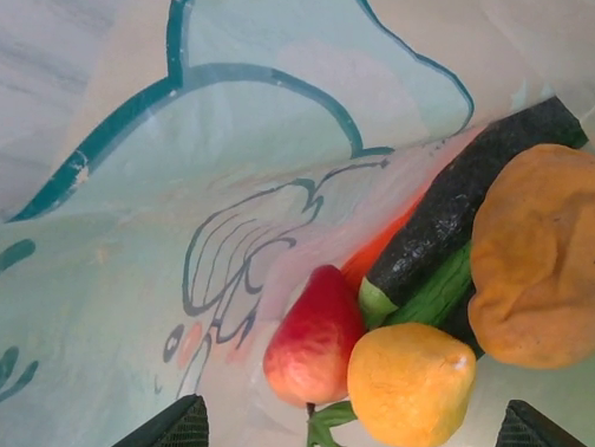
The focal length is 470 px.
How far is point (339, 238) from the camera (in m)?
0.313
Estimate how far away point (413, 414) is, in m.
0.186
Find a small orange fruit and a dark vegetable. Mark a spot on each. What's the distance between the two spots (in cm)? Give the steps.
Small orange fruit: pixel (412, 374), depth ≈ 18.5 cm
Dark vegetable: pixel (546, 125), depth ≈ 23.2 cm
Difference across the image ≈ 13.5 cm
Depth difference = 23.2 − 18.5 = 4.7 cm
Straight-line distance = √(difference across the image² + depth difference²) = √(13.5² + 4.7²) = 14.3 cm
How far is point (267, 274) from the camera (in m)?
0.341
